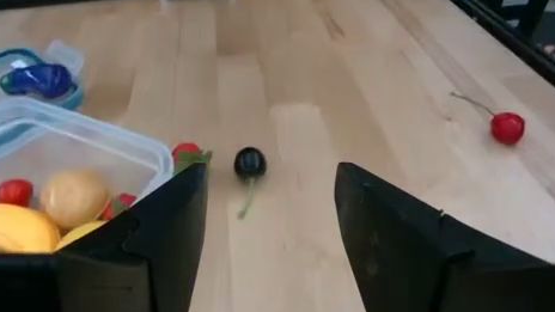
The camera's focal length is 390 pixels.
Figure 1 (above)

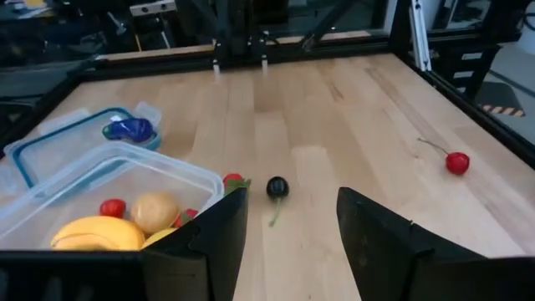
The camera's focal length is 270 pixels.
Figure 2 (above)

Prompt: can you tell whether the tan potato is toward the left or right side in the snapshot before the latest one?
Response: left

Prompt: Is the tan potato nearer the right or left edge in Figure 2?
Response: left

